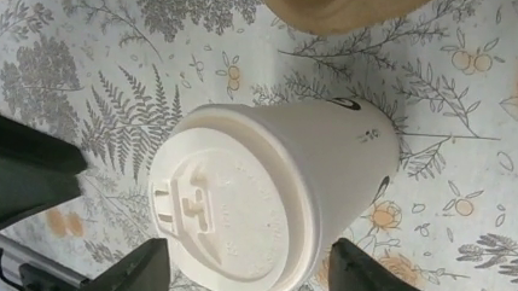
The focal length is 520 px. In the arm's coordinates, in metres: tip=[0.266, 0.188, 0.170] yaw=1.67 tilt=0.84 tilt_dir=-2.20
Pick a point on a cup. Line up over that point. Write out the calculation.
Cup: at (268, 174)
Where the gripper would land: (457, 128)
Error right in the image ~ -0.029 m
Error up in the image ~ 0.002 m
Image right, in the arm's axes = (cos(yaw), sin(yaw)) = (cos(1.67), sin(1.67)) = (-0.099, 0.995)
Image up, in the arm's axes = (-sin(yaw), cos(yaw)) = (-0.995, -0.099)
Move = error right * image right + error up * image up = -0.029 * (-0.099, 0.995) + 0.002 * (-0.995, -0.099) = (0.001, -0.029) m
Target = tip + move = (0.266, 0.188) + (0.001, -0.029) = (0.267, 0.159) m
Length of the move = sqrt(0.001**2 + (-0.029)**2) = 0.029 m
Lined up before moving (within 0.02 m)? 0.029 >= 0.02, so no
